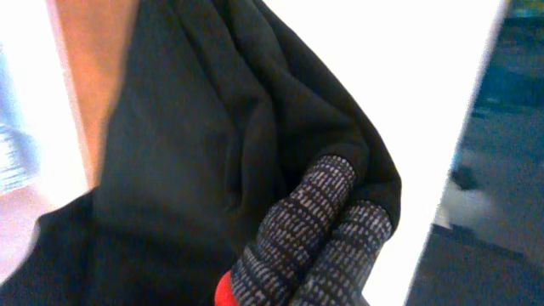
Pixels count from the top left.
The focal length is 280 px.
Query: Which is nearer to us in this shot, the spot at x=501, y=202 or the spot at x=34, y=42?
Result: spot at x=34, y=42
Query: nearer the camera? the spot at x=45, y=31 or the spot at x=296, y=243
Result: spot at x=296, y=243
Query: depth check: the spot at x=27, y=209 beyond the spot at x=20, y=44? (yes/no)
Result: yes
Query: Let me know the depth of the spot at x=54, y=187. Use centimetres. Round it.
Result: 26
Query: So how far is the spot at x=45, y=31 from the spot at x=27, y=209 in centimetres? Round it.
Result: 18
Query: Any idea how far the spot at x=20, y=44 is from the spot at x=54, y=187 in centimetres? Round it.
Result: 13
